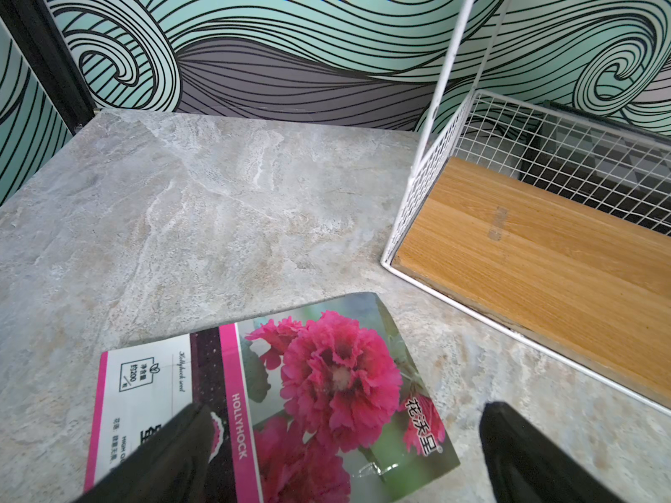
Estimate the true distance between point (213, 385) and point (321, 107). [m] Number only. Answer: 0.356
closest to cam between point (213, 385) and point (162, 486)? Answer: point (162, 486)
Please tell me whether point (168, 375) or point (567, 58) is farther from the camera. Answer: point (567, 58)
